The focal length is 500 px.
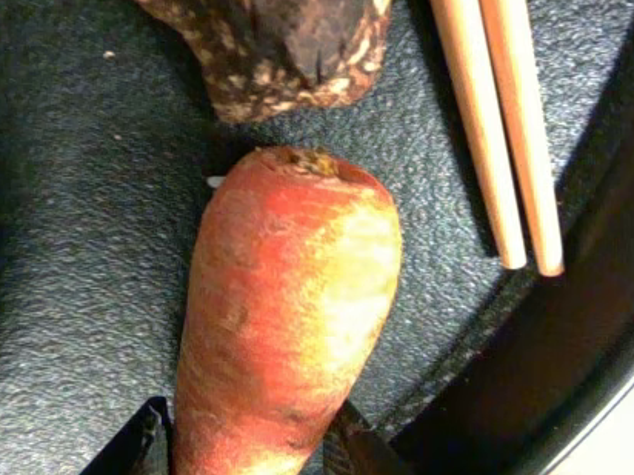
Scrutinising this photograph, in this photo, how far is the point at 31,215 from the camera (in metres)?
0.083

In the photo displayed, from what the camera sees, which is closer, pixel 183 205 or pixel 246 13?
pixel 246 13

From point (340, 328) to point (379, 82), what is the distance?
44 millimetres

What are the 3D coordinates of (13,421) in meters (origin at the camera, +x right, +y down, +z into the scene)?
(-0.063, 0.039, 0.096)

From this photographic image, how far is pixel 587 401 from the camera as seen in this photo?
0.100m

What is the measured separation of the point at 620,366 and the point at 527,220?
31 mm

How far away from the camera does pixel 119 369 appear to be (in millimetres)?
97

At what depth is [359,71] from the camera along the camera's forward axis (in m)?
0.076

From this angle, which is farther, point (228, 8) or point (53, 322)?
point (53, 322)

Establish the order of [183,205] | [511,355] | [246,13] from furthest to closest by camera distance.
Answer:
[511,355] > [183,205] > [246,13]

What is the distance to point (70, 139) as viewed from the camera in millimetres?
80

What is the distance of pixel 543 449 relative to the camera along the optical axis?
0.333 ft

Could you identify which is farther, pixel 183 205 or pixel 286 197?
pixel 183 205

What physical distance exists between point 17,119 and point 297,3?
50 millimetres

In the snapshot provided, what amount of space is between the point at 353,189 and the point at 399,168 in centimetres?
2.8

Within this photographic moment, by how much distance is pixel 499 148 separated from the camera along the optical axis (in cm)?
9.4

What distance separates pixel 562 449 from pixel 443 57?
77mm

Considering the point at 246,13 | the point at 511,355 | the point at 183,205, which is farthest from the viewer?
the point at 511,355

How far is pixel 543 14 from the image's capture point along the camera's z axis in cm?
9.1

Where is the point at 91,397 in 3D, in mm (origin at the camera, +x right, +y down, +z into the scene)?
(-47, 33, 98)

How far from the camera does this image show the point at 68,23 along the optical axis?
74 millimetres

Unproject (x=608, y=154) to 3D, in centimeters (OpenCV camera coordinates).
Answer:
(5.5, -1.6, 10.3)

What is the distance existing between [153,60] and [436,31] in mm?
48
